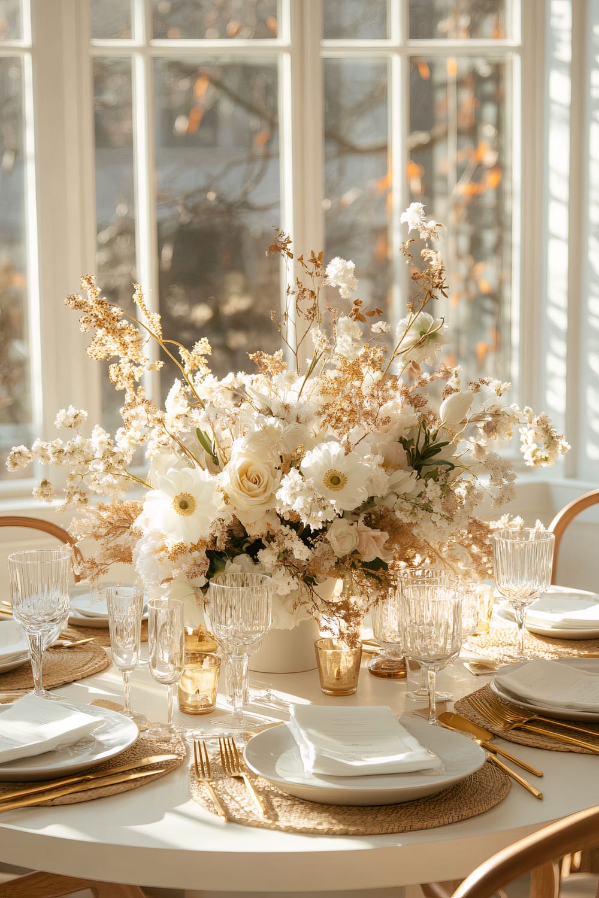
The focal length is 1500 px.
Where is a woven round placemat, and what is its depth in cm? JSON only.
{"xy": [354, 816], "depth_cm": 160.5}
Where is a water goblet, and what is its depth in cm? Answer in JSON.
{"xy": [239, 628], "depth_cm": 181.9}
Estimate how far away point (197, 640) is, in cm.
216.3
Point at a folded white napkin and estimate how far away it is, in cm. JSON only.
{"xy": [356, 741], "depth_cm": 172.3}
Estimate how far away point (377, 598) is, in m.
2.014
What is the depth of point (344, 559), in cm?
197.0
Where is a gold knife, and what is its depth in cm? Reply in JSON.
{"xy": [483, 738], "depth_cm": 180.0}
